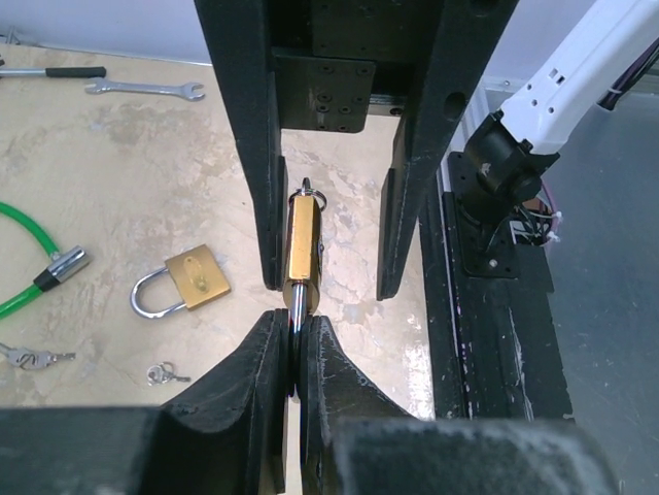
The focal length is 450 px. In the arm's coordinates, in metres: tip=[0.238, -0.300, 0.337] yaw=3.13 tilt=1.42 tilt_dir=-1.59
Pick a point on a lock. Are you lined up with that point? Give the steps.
Lock: pixel (195, 272)
Spot straight below the gripper: (291, 463)
Offset right in the picture: about -0.114 m
Offset up in the picture: about 0.189 m
Picture right, in the arm's axes = (cos(yaw), sin(yaw)) = (cos(3.13), sin(3.13)) = (-1.000, 0.012)
Picture up, in the arm's axes = (-sin(yaw), cos(yaw)) = (-0.012, -1.000)
Move = offset right * picture right + offset up * picture up = -0.114 * (-1.000, 0.012) + 0.189 * (-0.012, -1.000) = (0.112, -0.190) m
New position = tip + move = (0.238, -0.300) + (0.112, -0.190) = (0.350, -0.490) m
Distance to move = sqrt(0.112^2 + (-0.190)^2) = 0.221 m
Lined up (within 0.02 m)? 0.221 >= 0.02, so no
